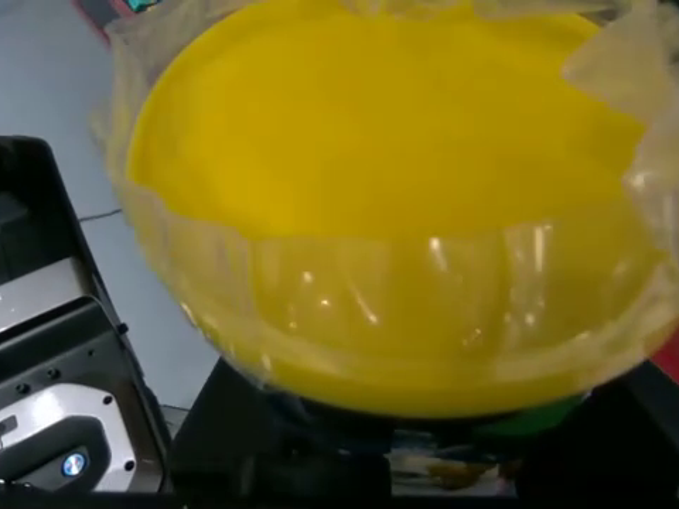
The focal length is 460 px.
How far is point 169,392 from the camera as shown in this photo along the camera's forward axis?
1247 mm

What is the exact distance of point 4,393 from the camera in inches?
15.76

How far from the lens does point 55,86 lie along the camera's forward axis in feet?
6.23

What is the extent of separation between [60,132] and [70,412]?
1.70m

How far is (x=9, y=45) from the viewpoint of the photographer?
6.850 feet

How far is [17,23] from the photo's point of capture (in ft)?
7.12

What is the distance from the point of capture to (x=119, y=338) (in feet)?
1.46

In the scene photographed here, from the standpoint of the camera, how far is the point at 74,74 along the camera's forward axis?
1.92 meters

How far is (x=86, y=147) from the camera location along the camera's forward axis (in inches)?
66.63

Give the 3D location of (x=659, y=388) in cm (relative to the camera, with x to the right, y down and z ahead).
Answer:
(43.2, 18.1, 60.6)

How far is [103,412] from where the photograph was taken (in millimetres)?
390

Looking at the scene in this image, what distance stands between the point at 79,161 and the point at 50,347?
4.840ft

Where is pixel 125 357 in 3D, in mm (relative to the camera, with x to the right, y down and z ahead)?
(-198, 95, 437)

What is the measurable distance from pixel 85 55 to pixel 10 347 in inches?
77.12

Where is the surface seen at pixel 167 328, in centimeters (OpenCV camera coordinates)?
(-48.4, 21.1, 133.1)
